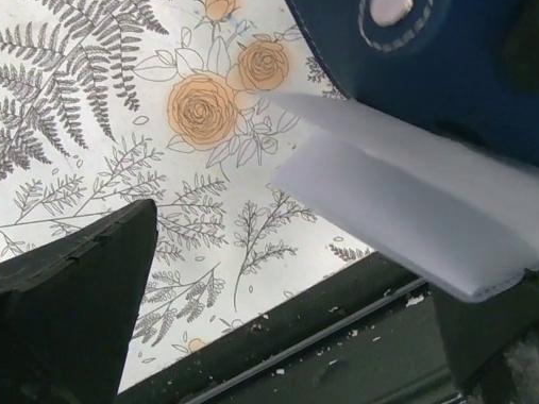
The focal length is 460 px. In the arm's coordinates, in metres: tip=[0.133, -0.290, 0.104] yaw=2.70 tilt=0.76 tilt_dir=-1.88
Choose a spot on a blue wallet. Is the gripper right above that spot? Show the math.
Blue wallet: pixel (455, 85)
Going straight down, the gripper lands at: (309, 167)
Error right in the picture ≈ 0.047 m
Error up in the picture ≈ 0.040 m
Picture right, in the arm's axes = (cos(yaw), sin(yaw)) = (cos(2.70), sin(2.70)) = (-0.904, 0.427)
Picture up, in the arm's axes = (-sin(yaw), cos(yaw)) = (-0.427, -0.904)
Move = error right × picture right + error up × picture up = 0.047 × (-0.904, 0.427) + 0.040 × (-0.427, -0.904) = (-0.060, -0.016) m
Goal = tip + move = (0.133, -0.290) + (-0.060, -0.016) = (0.073, -0.306) m
Length of the move = √((-0.060)² + (-0.016)²) = 0.062 m
Lined up (within 0.02 m)? 0.062 ≥ 0.02, so no
